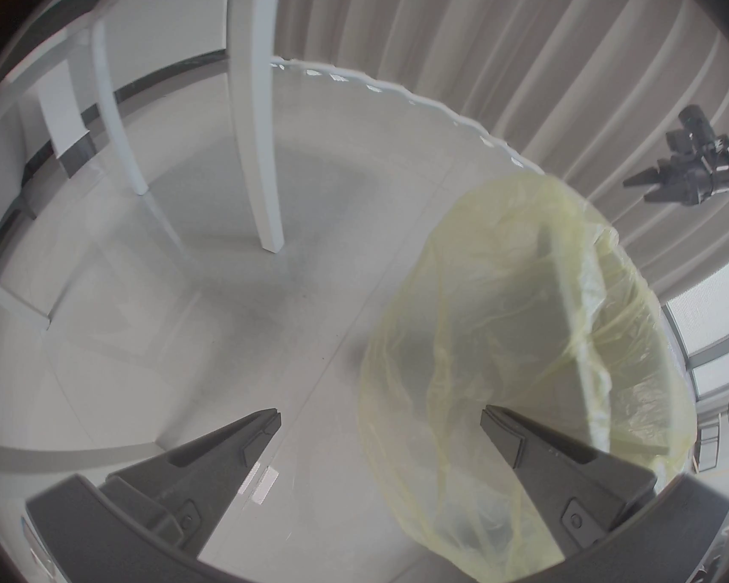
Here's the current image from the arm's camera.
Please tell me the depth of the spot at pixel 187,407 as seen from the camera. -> 21.1 cm
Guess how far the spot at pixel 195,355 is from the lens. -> 24.0 cm
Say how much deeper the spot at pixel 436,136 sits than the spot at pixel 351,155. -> 12.7 cm
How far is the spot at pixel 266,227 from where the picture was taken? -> 26.0 cm
